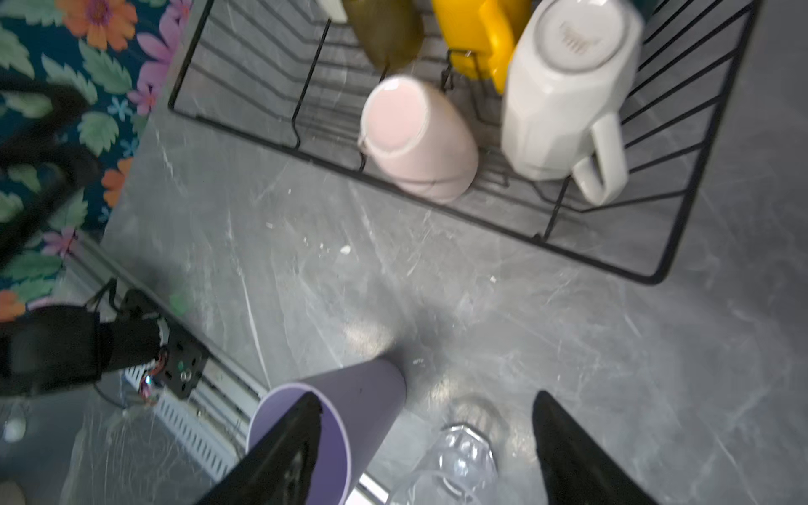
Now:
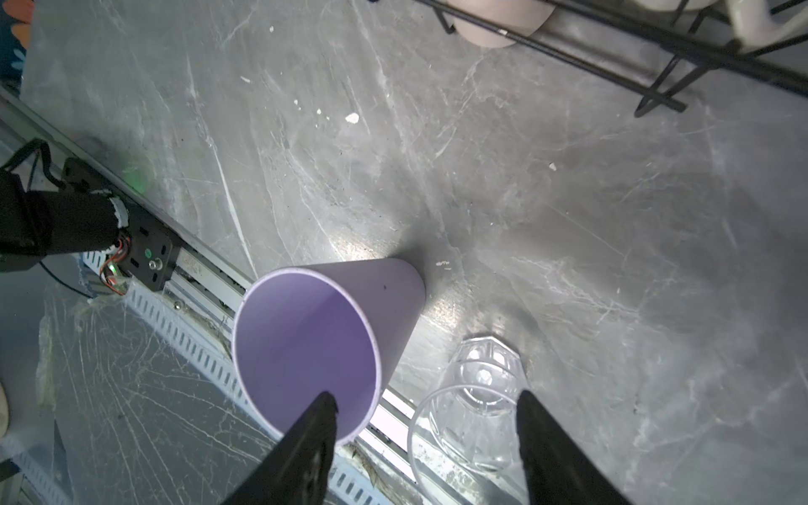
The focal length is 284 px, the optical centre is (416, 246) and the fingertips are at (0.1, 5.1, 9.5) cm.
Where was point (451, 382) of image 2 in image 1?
[428, 467]
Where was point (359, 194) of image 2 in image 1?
[351, 306]
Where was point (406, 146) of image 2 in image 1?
[385, 268]
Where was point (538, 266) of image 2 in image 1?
[493, 359]
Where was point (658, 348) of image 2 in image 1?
[601, 429]
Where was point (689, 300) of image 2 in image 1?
[615, 382]
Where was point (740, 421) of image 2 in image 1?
[685, 498]
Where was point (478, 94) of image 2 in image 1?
[434, 229]
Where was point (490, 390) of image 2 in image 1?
[467, 482]
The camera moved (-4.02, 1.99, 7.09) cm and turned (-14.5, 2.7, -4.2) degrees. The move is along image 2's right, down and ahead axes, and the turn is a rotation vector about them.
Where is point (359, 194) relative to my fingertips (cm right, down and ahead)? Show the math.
Match in image 1: (351, 306)
Lens distortion: small, but non-square pixels can throw off triangulation
Depth ≈ 26.2 cm
Right of the camera ≈ -5.3 cm
Down from the camera ≈ -4.5 cm
Offset = (right, down, depth) − fingertips = (-5.3, -4.5, 26.2) − (0.1, 5.1, 9.5) = (-5.4, -9.6, 16.7) cm
Between the fingers? no
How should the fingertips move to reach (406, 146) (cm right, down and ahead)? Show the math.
Match in image 1: (385, 268)
Lens distortion: small, but non-square pixels can throw off triangulation
Depth ≈ 24.5 cm
Right of the camera ≈ -0.9 cm
Down from the camera ≈ -8.0 cm
Offset = (right, down, depth) − fingertips = (-0.9, -8.0, 24.5) − (0.1, 5.1, 9.5) = (-1.0, -13.1, 15.0) cm
Between the fingers? no
